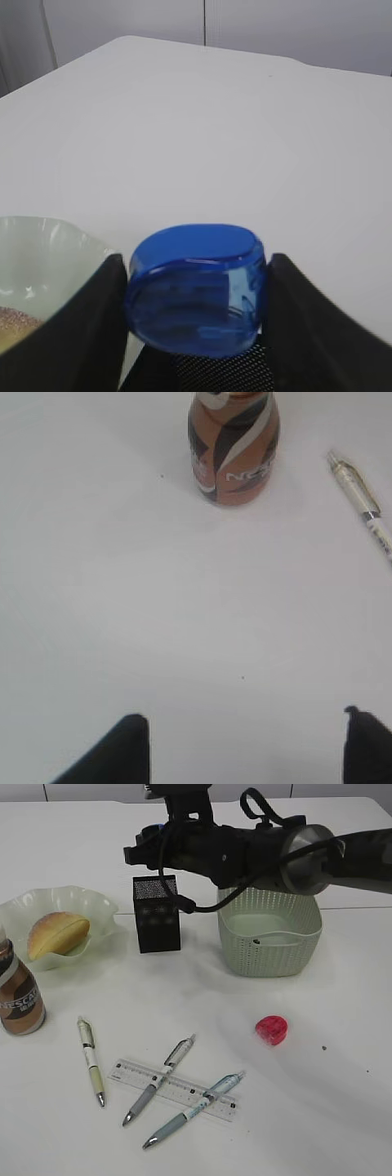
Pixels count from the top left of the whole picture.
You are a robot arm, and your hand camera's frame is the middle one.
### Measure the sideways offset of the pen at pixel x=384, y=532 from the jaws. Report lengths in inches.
The left/right gap between the gripper fingers and the pen at pixel x=384, y=532 measures 4.1in right.

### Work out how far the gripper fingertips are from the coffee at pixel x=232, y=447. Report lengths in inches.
The Euclidean distance from the gripper fingertips to the coffee at pixel x=232, y=447 is 8.3in.

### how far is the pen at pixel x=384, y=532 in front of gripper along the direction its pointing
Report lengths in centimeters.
Ignoring sideways offset, the pen at pixel x=384, y=532 is ahead of the fingertips along the tool axis by 26.7cm.

